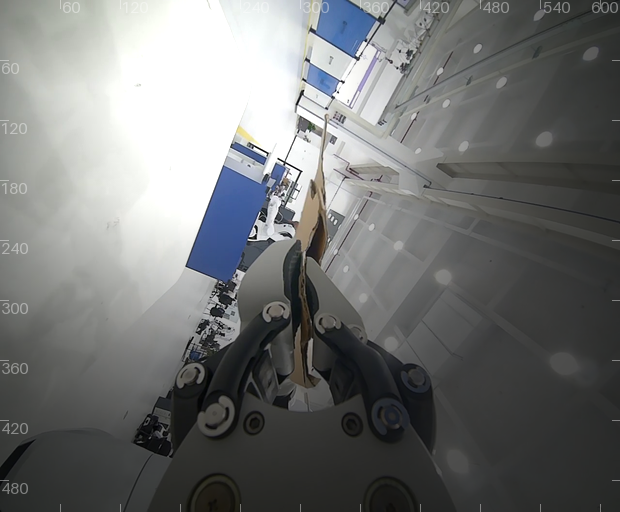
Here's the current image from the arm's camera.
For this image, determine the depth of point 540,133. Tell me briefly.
Roughly 361.1cm from the viewpoint.
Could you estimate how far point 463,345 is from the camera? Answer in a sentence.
It's about 439.2cm away.
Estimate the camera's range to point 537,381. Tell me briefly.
Approximately 337.6cm.
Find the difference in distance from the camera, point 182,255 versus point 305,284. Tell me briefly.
Roughly 53.6cm farther from the camera.
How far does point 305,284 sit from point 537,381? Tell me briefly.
Somewhere around 533.0cm.
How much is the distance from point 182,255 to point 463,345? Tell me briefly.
Estimated: 537.4cm.
